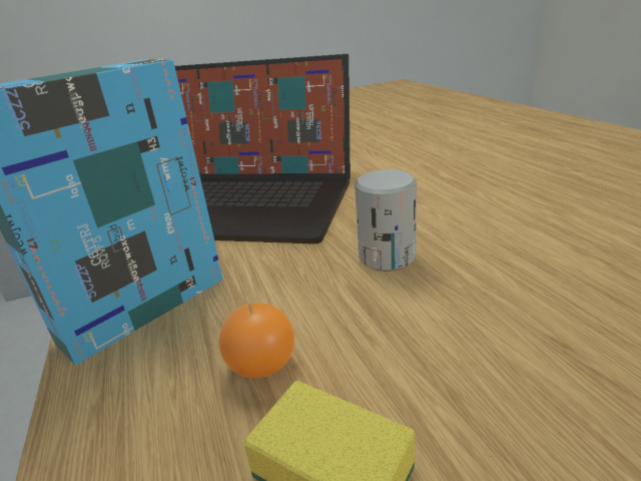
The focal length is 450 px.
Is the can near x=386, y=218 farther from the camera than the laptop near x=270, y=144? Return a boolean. false
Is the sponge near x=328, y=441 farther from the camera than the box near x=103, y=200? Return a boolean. false
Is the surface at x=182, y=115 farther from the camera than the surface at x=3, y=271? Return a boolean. false
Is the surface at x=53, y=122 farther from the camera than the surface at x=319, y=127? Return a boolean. false
